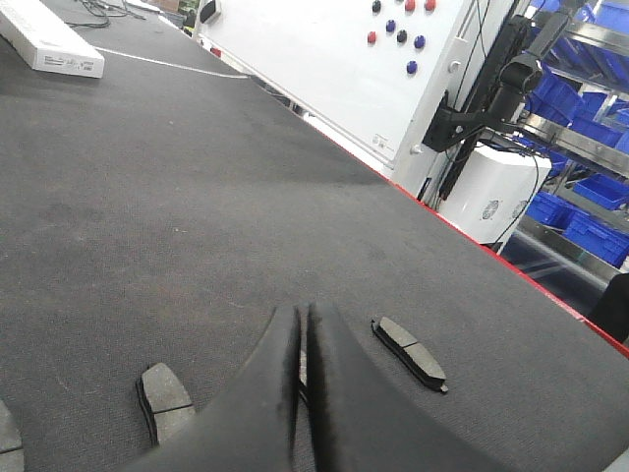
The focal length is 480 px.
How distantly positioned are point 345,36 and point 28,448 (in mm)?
1225

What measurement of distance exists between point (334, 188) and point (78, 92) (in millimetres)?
537

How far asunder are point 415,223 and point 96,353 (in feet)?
2.241

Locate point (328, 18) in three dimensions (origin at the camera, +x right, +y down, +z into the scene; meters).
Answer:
(0.068, -0.555, 1.376)

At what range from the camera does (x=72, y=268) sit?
0.502 metres

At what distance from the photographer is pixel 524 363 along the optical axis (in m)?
0.652

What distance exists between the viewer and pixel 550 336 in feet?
2.438

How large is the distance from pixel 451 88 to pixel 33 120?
991 millimetres

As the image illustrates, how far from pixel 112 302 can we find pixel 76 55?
0.736 metres

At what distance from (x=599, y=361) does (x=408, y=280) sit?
30.2 centimetres

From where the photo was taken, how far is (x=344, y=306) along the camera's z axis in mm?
617

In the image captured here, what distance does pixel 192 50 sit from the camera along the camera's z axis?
1679 millimetres

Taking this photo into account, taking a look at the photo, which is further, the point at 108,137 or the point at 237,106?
the point at 237,106

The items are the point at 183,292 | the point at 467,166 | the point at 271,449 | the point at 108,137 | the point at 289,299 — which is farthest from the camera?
the point at 467,166

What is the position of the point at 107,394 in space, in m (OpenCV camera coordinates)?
(-0.157, 0.144, 0.389)

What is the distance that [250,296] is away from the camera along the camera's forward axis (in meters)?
0.567

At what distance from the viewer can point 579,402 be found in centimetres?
61.6

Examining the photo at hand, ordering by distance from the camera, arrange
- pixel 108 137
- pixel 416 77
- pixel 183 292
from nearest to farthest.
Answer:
pixel 183 292 → pixel 108 137 → pixel 416 77

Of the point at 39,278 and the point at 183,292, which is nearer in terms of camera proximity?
the point at 39,278

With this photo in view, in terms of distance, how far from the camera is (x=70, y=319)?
1.453ft

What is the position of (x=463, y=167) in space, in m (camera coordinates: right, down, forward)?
(0.492, -0.144, 1.506)

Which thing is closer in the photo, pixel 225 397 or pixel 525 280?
pixel 225 397

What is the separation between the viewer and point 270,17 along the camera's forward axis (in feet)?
5.177
